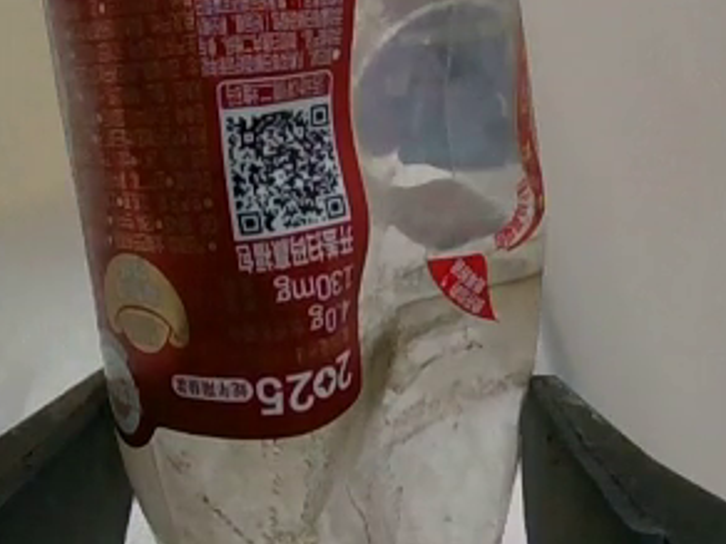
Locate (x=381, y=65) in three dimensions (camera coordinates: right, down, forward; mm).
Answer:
(2, -21, 102)

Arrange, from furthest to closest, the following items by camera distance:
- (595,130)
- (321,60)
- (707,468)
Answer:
(595,130) → (707,468) → (321,60)

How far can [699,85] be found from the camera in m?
0.584

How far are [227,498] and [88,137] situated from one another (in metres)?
0.043

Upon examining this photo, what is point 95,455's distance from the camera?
0.390 feet

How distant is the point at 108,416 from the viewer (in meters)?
0.124

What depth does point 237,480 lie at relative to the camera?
110 mm

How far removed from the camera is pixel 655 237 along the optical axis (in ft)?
2.050

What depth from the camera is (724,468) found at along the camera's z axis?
1.970 feet

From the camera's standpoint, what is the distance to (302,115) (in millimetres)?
98

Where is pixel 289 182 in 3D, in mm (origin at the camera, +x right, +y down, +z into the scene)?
(-7, -9, 100)

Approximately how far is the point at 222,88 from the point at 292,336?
27 mm

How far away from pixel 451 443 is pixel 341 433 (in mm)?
16

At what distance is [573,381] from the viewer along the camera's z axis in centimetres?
69.0

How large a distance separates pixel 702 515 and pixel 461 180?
0.044 m

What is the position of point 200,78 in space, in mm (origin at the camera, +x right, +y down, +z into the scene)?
(-16, -19, 96)

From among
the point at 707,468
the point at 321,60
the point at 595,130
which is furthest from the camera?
the point at 595,130

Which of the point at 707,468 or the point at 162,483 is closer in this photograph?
the point at 162,483

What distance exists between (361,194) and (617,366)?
592 millimetres

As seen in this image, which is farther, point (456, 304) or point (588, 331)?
point (588, 331)

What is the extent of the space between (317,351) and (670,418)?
1.875 feet

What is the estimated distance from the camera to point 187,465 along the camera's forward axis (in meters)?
0.111
